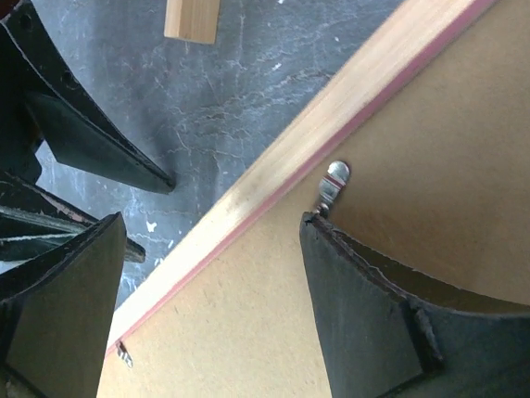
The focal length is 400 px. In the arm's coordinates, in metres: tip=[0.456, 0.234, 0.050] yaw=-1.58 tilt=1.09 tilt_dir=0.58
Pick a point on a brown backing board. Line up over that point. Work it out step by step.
Brown backing board: at (476, 198)
Going straight down, the gripper lands at: (262, 213)
Gap right in the picture ≈ 0.077 m
Gap up in the picture ≈ 0.013 m
Picture right, in the arm's axes = (cos(yaw), sin(yaw)) = (cos(-1.58), sin(-1.58)) = (-0.009, -1.000)
Picture up, in the arm's axes = (-sin(yaw), cos(yaw)) = (1.000, -0.009)
Move = gap right × picture right + gap up × picture up = 0.077 × (-0.009, -1.000) + 0.013 × (1.000, -0.009) = (0.012, -0.077) m
Goal = tip + move = (0.456, 0.234) + (0.012, -0.077) = (0.468, 0.157) m
Length of the move = √(0.012² + (-0.077)²) = 0.078 m
Lined up already (within 0.02 m)? 0.078 ≥ 0.02, so no
